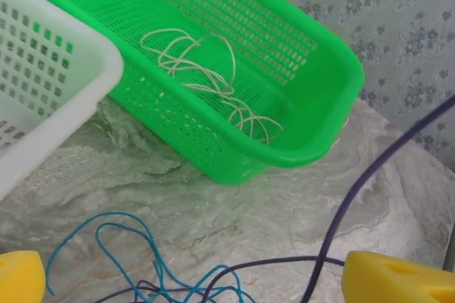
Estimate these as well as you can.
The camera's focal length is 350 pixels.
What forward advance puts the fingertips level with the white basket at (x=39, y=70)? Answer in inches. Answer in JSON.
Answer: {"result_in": 8.2}
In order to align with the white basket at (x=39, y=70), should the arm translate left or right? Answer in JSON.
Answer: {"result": "left"}
